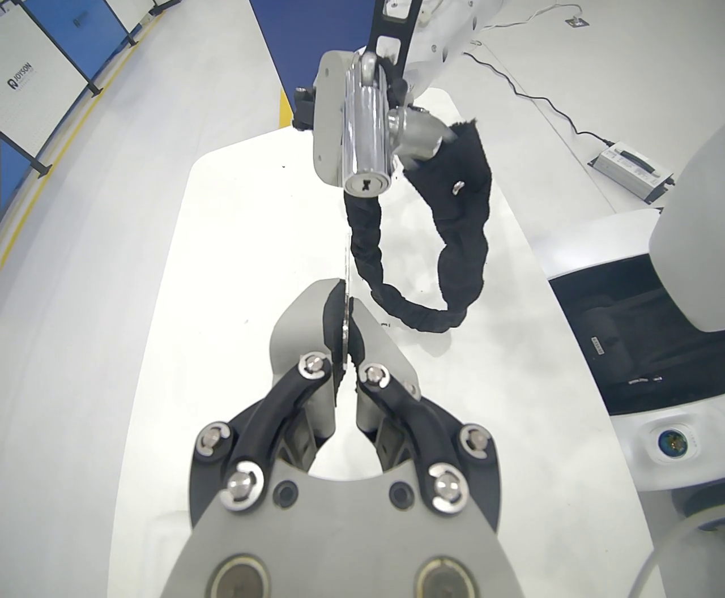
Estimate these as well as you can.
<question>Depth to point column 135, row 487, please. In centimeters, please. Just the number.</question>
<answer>33.6</answer>
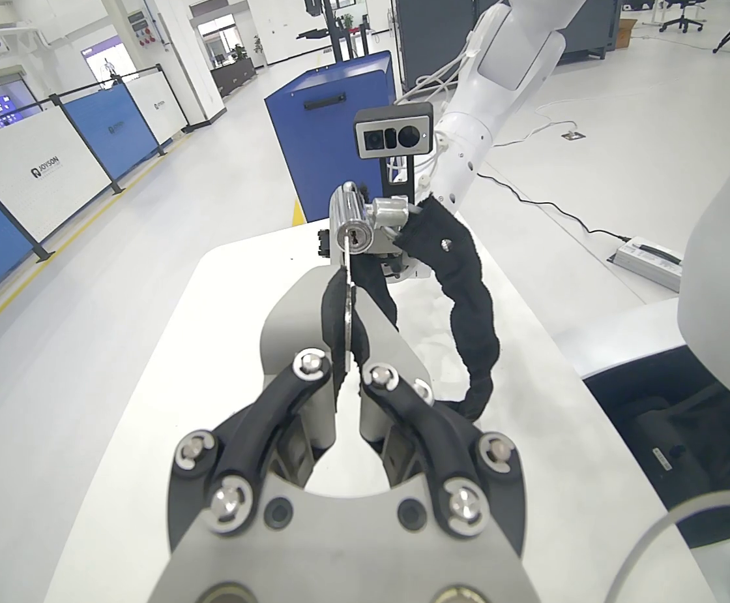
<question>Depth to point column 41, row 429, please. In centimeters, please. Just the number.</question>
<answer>124.1</answer>
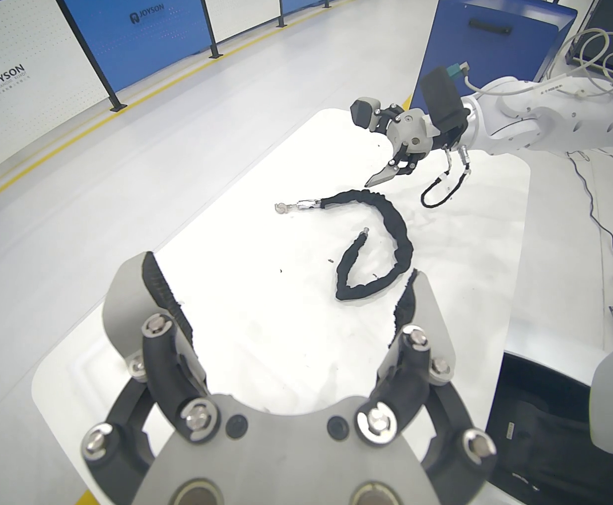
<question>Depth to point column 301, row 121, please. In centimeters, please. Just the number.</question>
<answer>195.8</answer>
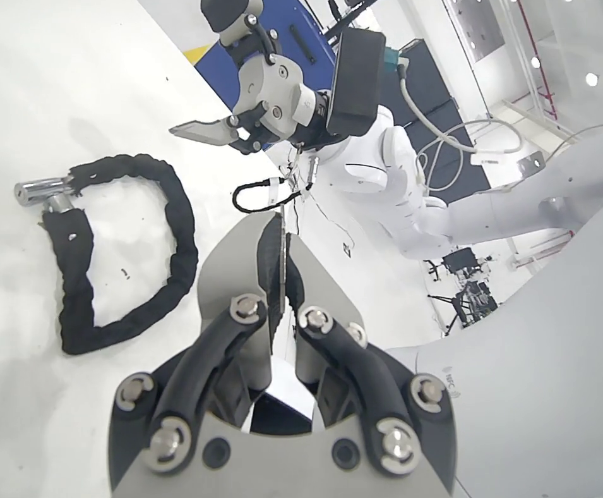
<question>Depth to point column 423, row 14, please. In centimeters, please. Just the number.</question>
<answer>525.6</answer>
